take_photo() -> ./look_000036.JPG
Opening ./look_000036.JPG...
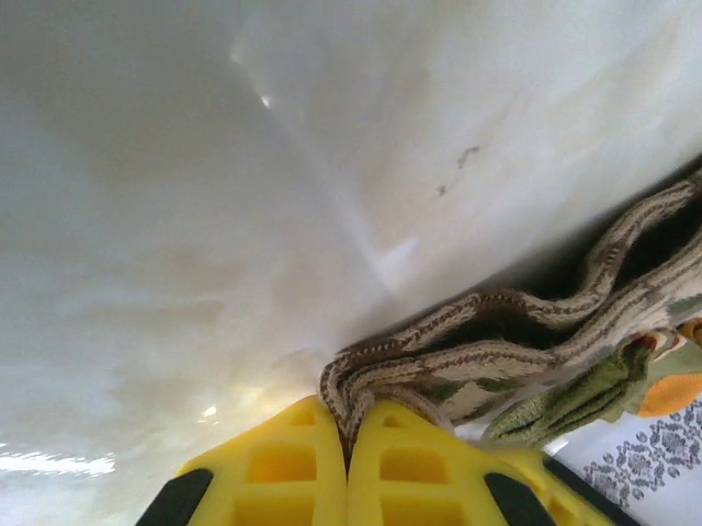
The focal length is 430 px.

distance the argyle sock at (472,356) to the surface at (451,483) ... 3.5 cm
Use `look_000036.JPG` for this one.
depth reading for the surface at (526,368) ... 9.8 cm
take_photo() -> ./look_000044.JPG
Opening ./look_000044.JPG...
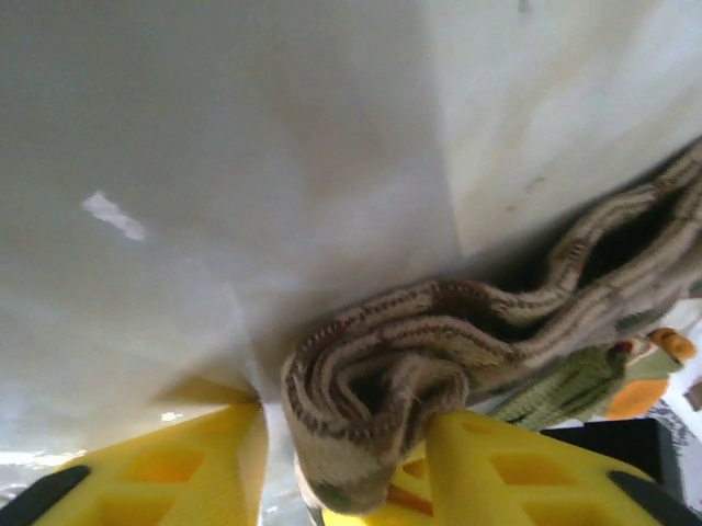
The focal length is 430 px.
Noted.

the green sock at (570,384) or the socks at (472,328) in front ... The socks
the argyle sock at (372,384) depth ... 8.3 cm
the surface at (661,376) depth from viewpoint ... 31.0 cm
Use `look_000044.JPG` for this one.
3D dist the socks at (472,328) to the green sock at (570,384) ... 14.4 cm
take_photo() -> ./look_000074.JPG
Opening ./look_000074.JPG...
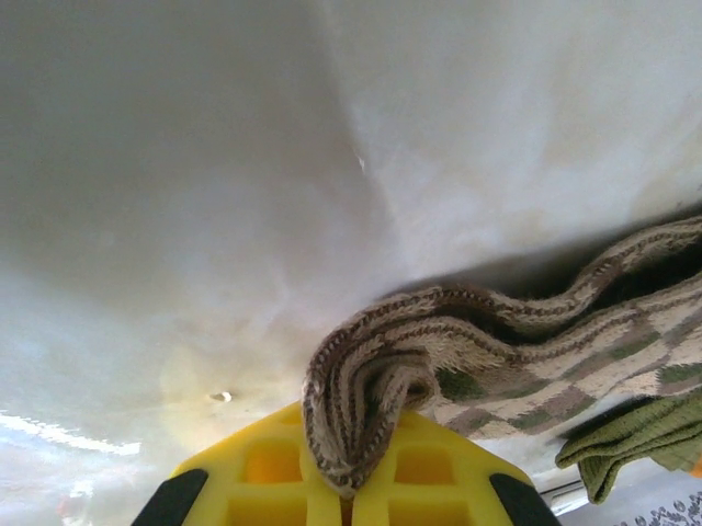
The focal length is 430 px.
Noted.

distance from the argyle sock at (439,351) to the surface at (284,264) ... 3.9 cm
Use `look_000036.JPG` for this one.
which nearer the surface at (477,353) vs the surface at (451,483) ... The surface at (451,483)
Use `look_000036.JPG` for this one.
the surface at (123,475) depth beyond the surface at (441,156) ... 2.4 cm
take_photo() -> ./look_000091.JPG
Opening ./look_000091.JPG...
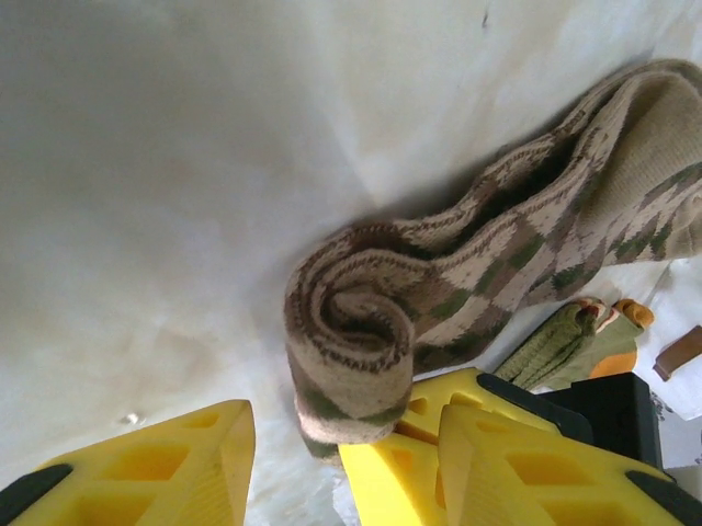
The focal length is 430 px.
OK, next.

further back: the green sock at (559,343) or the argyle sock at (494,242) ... The green sock
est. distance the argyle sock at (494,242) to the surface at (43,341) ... 9.5 cm
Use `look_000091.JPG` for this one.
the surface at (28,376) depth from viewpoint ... 7.1 cm
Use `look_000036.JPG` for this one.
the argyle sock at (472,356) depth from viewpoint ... 9.1 cm
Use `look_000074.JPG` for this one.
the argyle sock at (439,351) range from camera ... 8.6 cm
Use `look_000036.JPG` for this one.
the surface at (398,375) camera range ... 8.8 cm
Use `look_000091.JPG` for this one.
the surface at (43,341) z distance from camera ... 6.8 cm
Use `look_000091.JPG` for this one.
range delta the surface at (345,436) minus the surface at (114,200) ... 4.3 cm
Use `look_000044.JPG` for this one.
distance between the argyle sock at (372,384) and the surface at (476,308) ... 2.6 cm
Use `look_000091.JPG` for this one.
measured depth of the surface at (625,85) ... 10.8 cm
